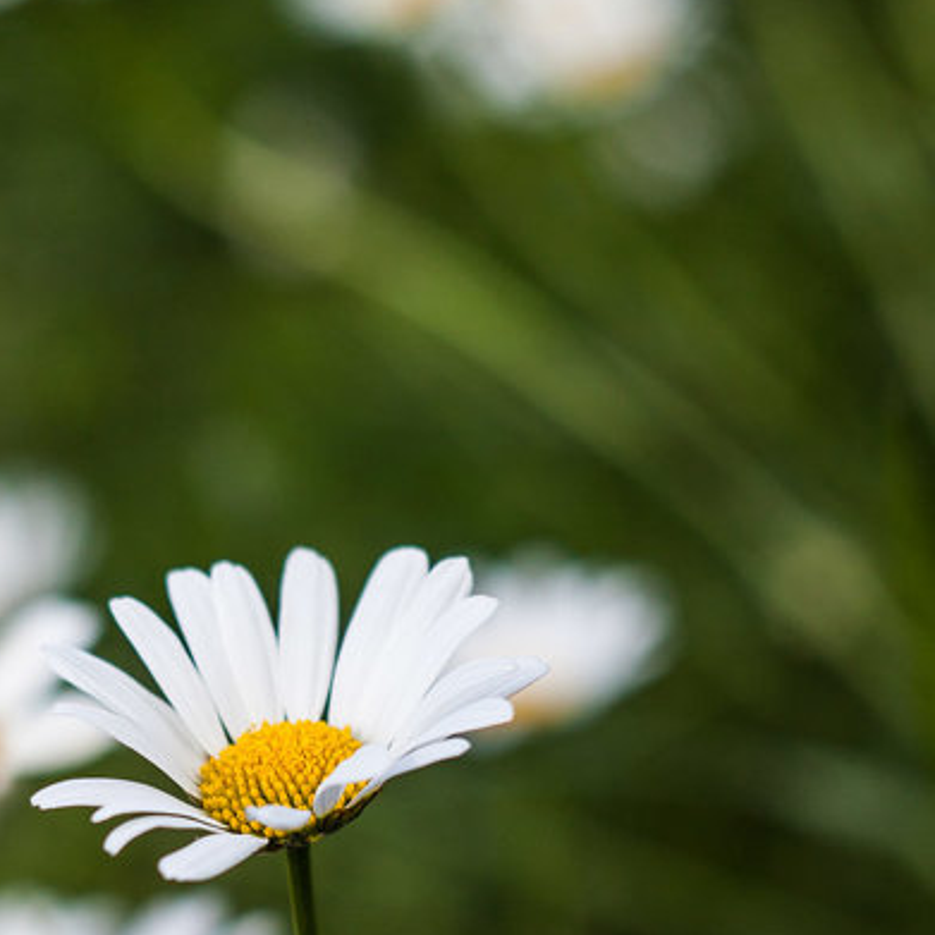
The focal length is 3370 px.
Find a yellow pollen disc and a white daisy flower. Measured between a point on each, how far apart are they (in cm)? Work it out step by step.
Yellow pollen disc: at (276, 771), depth ≈ 34.3 cm
White daisy flower: at (283, 701), depth ≈ 36.0 cm
Difference in the image plane ≈ 0.8 cm
Depth difference = 36.0 − 34.3 = 1.7 cm
Straight-line distance = √(difference in the image plane² + depth difference²) = √(0.8² + 1.7²) = 1.9 cm
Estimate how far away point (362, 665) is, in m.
0.35
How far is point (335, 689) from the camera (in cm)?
35.7
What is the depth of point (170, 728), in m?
0.35
